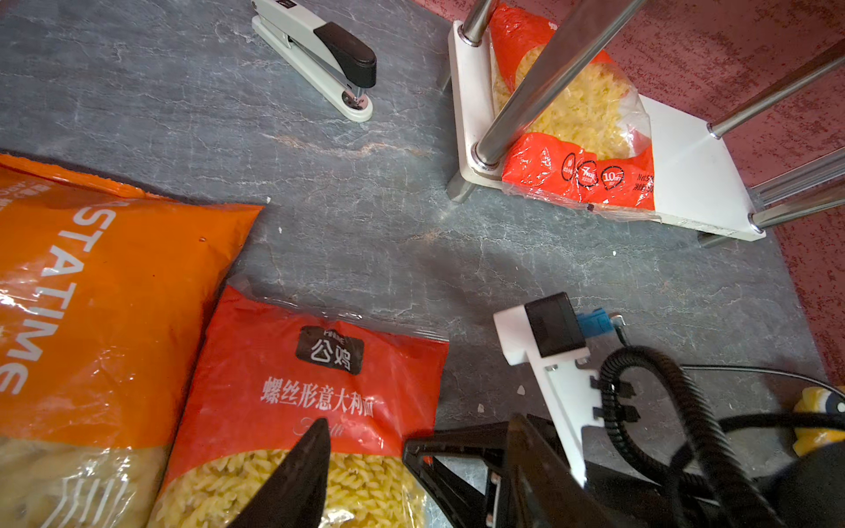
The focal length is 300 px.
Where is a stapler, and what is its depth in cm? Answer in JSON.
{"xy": [327, 53], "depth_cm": 29.1}
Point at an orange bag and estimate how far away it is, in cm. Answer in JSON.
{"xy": [115, 259], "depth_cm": 16.8}
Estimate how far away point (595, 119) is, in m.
0.285
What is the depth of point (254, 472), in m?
0.163
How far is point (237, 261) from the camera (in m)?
0.242
